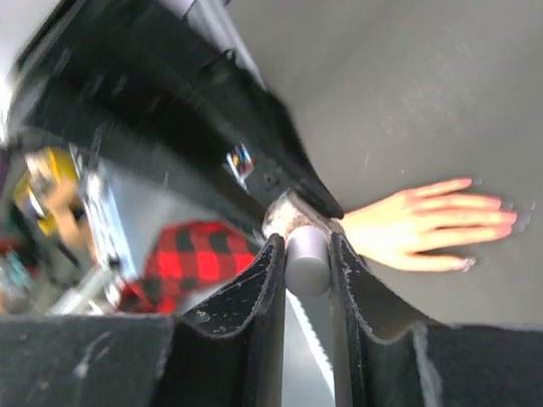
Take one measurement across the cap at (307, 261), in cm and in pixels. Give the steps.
True size ≈ 2.6 cm
Edges: (307, 226), (307, 298)
Size in pixels = 298 - 226 = 72 px
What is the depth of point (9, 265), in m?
2.89
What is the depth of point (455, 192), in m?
0.42
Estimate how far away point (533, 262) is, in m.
0.37
